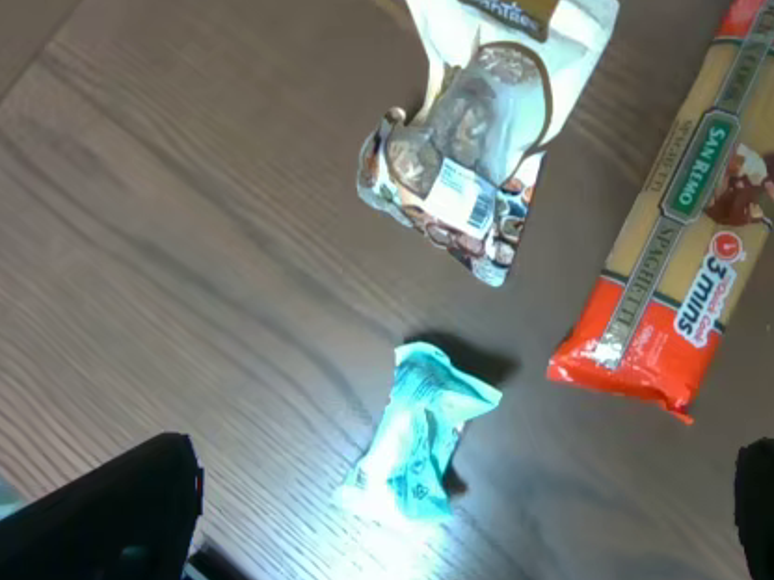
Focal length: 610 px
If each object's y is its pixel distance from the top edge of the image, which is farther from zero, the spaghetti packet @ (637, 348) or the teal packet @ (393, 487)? The teal packet
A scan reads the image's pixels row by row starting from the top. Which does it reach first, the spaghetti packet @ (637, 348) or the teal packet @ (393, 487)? The spaghetti packet
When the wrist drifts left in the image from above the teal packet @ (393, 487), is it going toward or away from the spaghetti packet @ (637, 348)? Away from
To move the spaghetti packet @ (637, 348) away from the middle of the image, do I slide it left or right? Right
